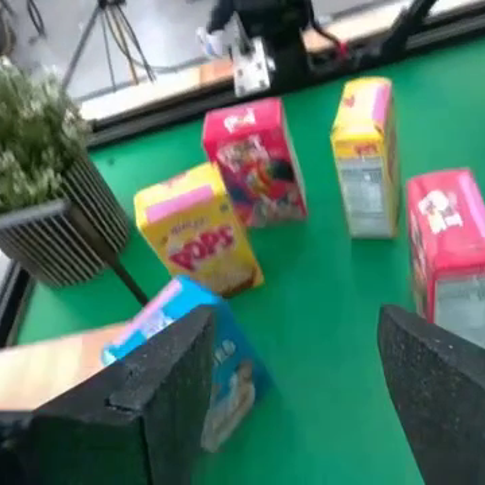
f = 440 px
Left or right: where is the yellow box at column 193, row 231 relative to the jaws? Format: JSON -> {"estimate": "left"}
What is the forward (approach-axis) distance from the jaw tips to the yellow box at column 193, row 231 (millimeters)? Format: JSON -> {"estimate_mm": 234}
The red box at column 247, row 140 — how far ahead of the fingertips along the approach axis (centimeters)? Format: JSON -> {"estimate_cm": 29.6}
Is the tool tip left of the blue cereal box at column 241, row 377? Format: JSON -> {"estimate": false}
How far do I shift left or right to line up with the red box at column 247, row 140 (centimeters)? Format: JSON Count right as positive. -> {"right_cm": -2.1}
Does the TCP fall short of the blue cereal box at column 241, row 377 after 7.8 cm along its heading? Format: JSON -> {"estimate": true}
